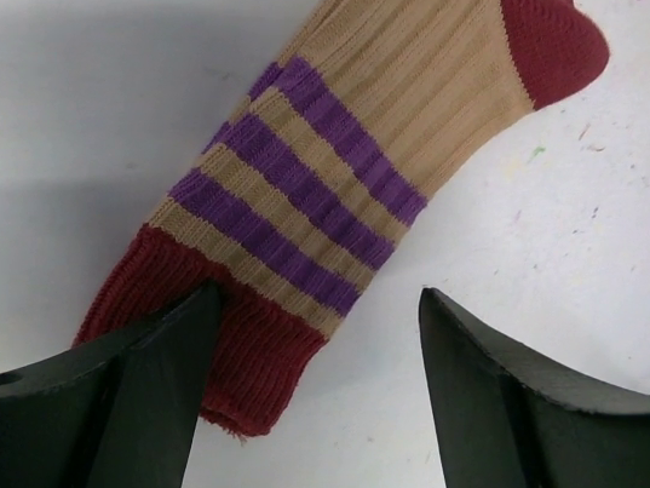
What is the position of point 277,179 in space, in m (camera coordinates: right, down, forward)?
(-0.014, -0.019, 0.140)

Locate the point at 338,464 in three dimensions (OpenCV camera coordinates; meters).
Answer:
(0.006, 0.104, 0.223)

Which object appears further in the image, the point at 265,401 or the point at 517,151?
the point at 517,151

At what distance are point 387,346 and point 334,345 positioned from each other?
29 mm

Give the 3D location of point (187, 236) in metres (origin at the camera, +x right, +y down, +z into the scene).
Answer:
(-0.039, -0.002, 0.135)

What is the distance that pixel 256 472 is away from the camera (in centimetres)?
19.9

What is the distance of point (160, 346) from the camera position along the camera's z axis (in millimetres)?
102

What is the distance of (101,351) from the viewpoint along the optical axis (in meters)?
0.09

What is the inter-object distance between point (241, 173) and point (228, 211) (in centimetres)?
1.1

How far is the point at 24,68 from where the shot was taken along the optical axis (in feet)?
0.36

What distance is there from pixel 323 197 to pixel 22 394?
4.02 inches

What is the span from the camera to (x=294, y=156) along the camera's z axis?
0.14 meters

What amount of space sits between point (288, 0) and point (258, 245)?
71 mm

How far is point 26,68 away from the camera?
0.11 m

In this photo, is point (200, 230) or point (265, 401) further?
point (265, 401)

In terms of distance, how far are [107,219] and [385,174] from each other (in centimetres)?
8.8

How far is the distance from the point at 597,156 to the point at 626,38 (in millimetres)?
54

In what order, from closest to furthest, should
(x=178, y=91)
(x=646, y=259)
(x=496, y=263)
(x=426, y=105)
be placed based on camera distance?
(x=178, y=91)
(x=426, y=105)
(x=496, y=263)
(x=646, y=259)

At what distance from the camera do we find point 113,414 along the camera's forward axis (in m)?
0.08

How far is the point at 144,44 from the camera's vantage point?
11.9 centimetres

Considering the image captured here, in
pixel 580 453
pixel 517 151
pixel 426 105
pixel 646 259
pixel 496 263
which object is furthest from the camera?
pixel 646 259

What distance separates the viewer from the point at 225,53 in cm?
13.0

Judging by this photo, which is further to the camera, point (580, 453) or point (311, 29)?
point (311, 29)
